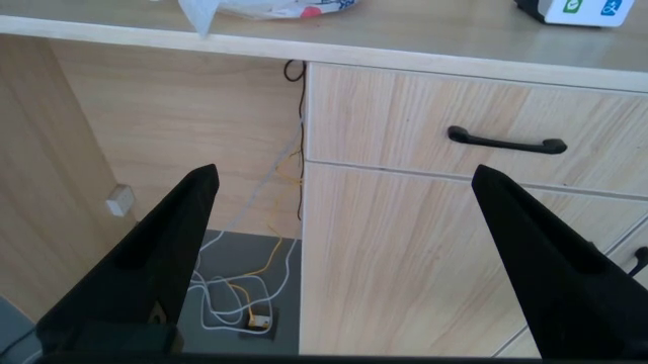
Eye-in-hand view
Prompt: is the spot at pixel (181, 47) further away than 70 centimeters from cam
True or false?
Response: false

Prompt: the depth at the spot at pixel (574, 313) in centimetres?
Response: 8.1 centimeters

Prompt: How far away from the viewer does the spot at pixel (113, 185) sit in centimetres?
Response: 120.1 centimeters

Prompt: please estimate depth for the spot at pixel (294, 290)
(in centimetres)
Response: 117.9 centimeters

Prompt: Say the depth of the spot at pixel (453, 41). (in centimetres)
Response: 36.3 centimeters

